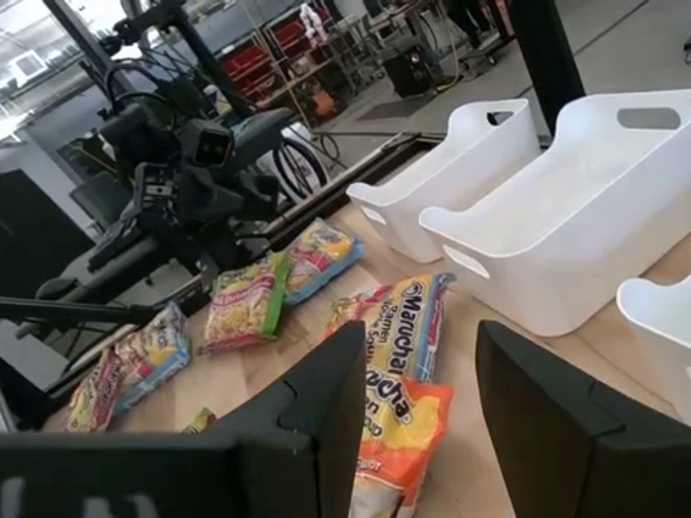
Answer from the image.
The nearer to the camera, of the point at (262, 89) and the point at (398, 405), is the point at (398, 405).
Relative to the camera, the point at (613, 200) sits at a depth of 27.7 cm.
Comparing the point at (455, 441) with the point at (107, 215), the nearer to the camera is the point at (455, 441).
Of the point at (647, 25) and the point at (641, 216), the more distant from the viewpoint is the point at (647, 25).
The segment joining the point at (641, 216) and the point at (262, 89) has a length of 562.9 cm.
